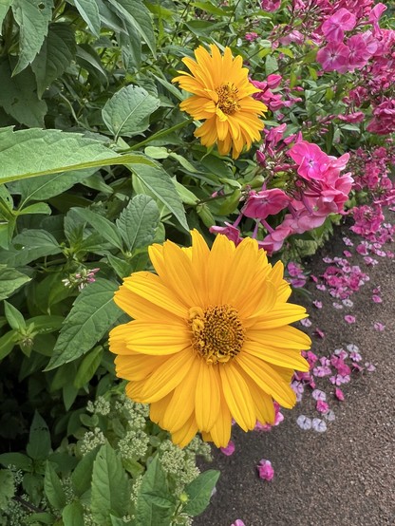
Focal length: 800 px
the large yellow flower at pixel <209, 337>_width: 7.4 cm
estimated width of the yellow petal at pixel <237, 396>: 0.9 cm
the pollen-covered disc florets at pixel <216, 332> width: 2.1 cm
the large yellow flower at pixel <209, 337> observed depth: 30.8 cm
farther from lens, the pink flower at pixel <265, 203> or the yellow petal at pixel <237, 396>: the pink flower
